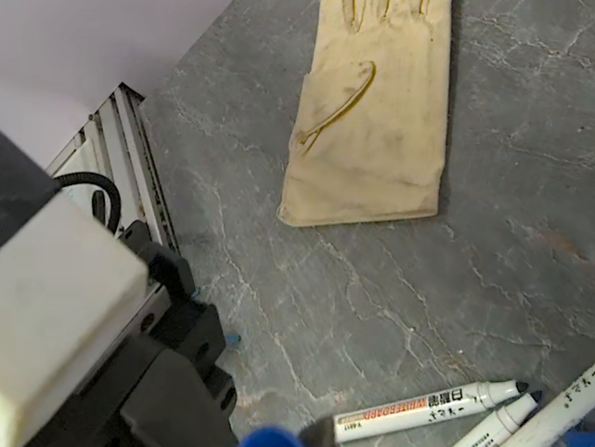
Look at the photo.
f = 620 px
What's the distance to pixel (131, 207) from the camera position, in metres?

About 0.636 meters.

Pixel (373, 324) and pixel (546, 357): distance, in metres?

About 0.107 meters.

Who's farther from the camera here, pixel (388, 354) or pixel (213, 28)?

Pixel (213, 28).

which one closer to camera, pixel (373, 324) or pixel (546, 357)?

Pixel (546, 357).

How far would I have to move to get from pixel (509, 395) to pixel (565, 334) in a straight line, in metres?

About 0.042 meters.

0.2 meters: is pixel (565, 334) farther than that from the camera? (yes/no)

Yes.

